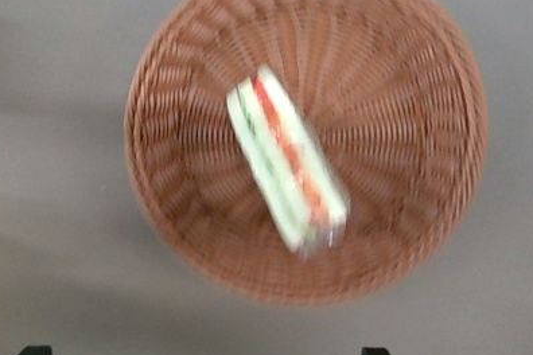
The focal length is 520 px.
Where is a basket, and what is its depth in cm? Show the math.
Location: (373, 59)
Opposite edges: (125, 128), (486, 128)
Apparent size = 486 - 125 = 361 px
Real size ≈ 28.9 cm
Distance = focal length · real size / apparent size = 520 · 28.9 / 361 = 41.6 cm
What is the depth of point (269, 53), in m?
0.446
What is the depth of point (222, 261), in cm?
47.4
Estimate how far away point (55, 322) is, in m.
0.550
